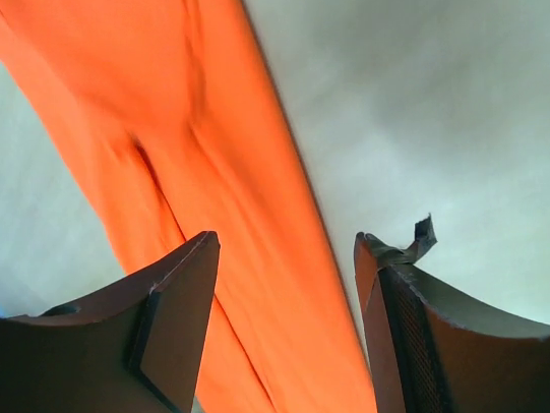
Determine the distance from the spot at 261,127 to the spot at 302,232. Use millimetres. 66 millimetres.
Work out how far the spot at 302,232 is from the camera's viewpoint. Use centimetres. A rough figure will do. 23 centimetres.
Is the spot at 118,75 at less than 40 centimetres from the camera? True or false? True.
